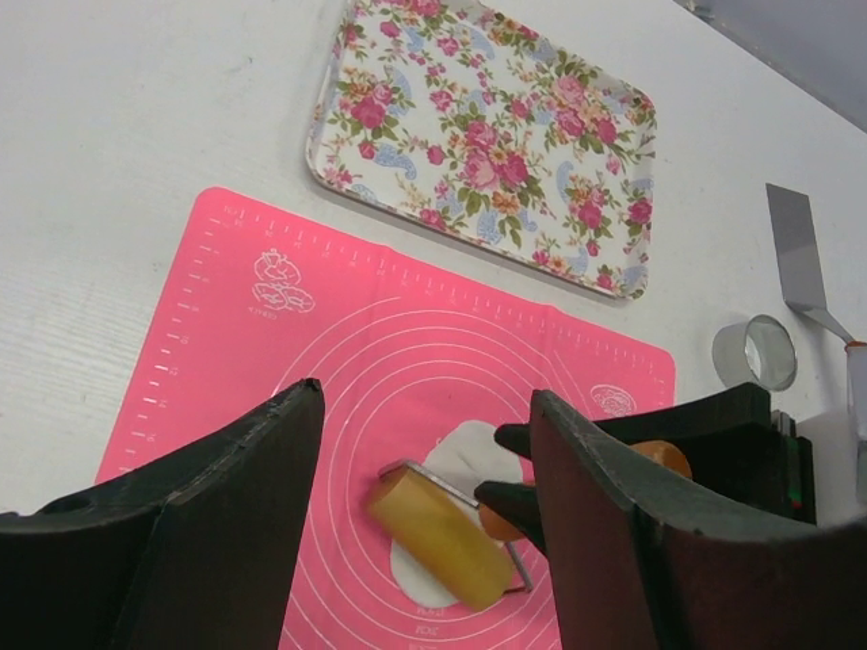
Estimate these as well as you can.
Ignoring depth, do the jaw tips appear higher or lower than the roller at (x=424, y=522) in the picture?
higher
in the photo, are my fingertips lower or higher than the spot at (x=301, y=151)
lower
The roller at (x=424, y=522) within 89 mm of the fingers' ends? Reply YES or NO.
NO
